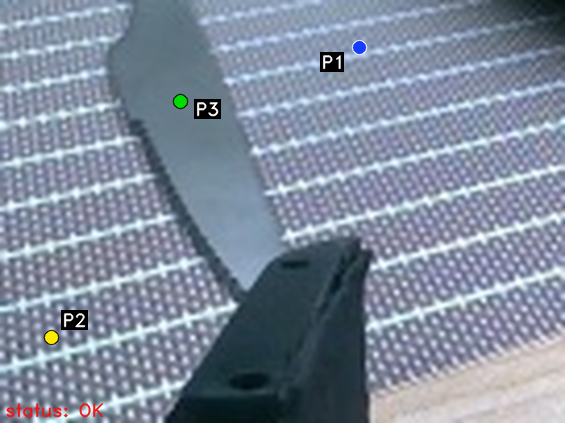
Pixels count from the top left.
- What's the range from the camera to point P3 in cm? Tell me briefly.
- Point P3 has a depth from the camera of 19.7 cm.
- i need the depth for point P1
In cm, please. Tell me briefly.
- In this image, the depth of point P1 is roughly 20.9 cm.
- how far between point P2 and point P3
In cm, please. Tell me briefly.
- The estimated distance from point P3 to point P2 is 6.2 cm.
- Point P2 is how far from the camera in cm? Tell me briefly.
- Along the camera's viewing axis, point P2 is 15.5 cm out.
